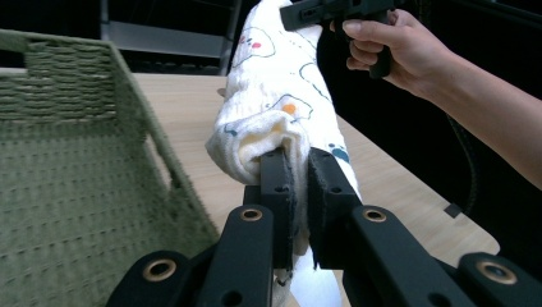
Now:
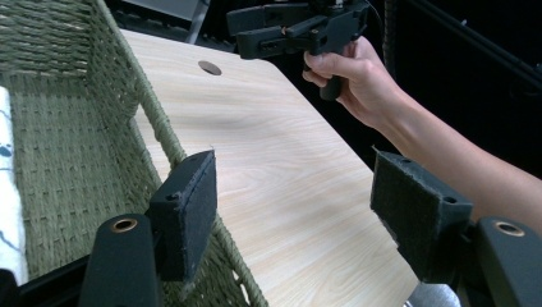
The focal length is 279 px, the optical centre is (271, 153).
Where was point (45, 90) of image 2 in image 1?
[82, 133]
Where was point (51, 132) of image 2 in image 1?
[87, 166]
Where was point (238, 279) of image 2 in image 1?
hidden
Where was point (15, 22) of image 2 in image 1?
[55, 81]
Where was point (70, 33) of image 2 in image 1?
[97, 82]
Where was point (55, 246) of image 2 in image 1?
[88, 261]
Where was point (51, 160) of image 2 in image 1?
[86, 189]
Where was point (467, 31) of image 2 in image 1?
[500, 7]
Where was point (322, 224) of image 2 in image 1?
hidden
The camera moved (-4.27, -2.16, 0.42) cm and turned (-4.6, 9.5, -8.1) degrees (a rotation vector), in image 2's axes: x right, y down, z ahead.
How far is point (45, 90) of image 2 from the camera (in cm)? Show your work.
Same point in image 1: (82, 133)
Lens distortion: small
With the camera's turn undone = (82, 133) rotated by (4.6, -9.5, 8.1) degrees = (9, 71)
Disparity in x = 9 - 45 = -36 px
Pixels from centre = 9 - 271 = -262 px
Depth = (focal length · move right - pixels from centre · move ahead) / disparity = (279 · (-4.27) - (-262) · 0.42) / (-36) = (-1191.33 - (-110.04)) / (-36) = -1081.29 / (-36) = 30.0 cm
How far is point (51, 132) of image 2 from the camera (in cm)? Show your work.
Same point in image 1: (87, 166)
Lens distortion: small
With the camera's turn undone = (87, 166) rotated by (4.6, -9.5, 8.1) degrees = (13, 110)
Disparity in x = 13 - 51 = -38 px
Pixels from centre = 13 - 271 = -258 px
Depth = (focal length · move right - pixels from centre · move ahead) / disparity = (279 · (-4.27) - (-258) · 0.42) / (-38) = (-1191.33 - (-108.36)) / (-38) = -1082.97 / (-38) = 28.5 cm
